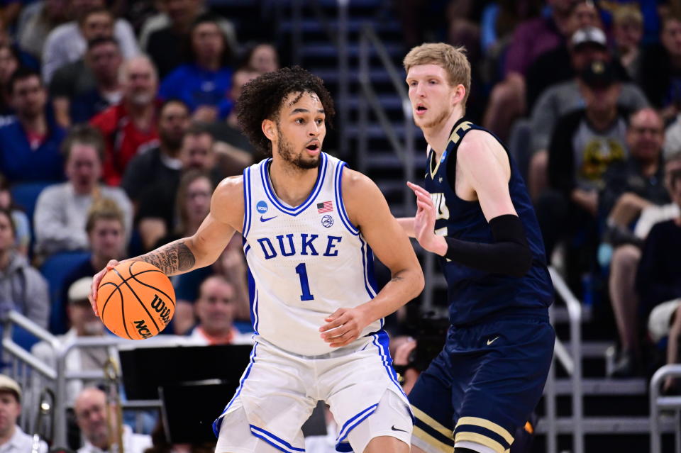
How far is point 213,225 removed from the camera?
937 centimetres

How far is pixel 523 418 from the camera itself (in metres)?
8.77

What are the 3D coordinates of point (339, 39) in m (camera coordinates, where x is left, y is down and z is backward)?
(0.01, -2.13, -24.19)

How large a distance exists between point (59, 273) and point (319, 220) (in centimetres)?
890

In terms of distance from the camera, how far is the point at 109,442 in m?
13.2

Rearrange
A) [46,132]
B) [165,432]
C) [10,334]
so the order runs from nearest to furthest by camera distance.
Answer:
[165,432], [10,334], [46,132]

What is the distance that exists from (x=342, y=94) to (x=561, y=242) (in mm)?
5711

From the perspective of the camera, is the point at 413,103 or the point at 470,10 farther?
the point at 470,10

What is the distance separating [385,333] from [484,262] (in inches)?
35.9

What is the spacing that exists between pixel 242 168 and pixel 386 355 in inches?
414

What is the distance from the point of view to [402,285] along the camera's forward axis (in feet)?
29.2

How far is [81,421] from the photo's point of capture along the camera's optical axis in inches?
564

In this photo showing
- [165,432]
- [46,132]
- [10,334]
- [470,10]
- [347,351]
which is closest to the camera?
[347,351]

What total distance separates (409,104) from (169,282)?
401 inches

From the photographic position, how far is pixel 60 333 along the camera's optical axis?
17172 millimetres

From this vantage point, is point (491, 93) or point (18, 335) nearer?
point (18, 335)

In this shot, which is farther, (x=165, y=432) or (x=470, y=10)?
(x=470, y=10)

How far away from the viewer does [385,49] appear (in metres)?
25.4

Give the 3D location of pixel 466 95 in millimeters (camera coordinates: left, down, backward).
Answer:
(-569, -593, -9617)

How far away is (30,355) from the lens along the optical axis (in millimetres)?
14945

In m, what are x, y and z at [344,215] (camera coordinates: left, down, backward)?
(-0.02, -0.05, -8.95)

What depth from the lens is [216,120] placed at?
20.7 metres

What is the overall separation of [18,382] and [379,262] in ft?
11.6
